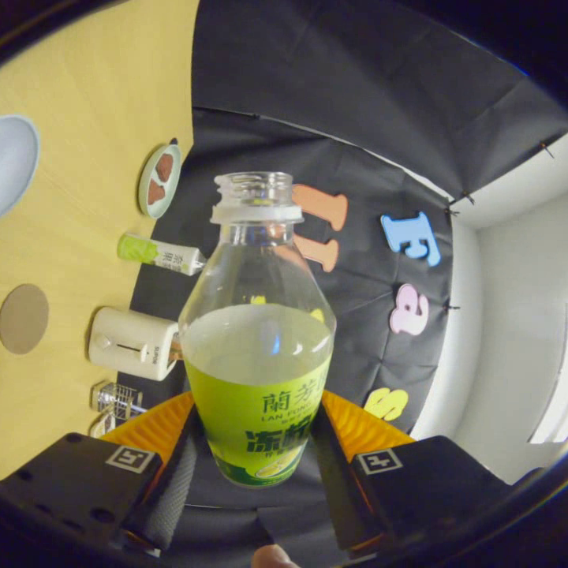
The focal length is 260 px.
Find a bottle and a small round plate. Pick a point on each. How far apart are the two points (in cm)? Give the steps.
Bottle: pixel (255, 316), depth ≈ 8.3 cm
Small round plate: pixel (154, 210), depth ≈ 61.8 cm
Difference in the image plane ≈ 38.7 cm
Depth difference = 61.8 - 8.3 = 53.5 cm
Distance = sqrt(difference in the image plane^2 + depth difference^2) = sqrt(38.7^2 + 53.5^2) = 66.0 cm
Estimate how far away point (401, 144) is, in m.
0.815
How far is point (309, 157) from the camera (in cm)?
83.8
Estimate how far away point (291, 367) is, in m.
0.083
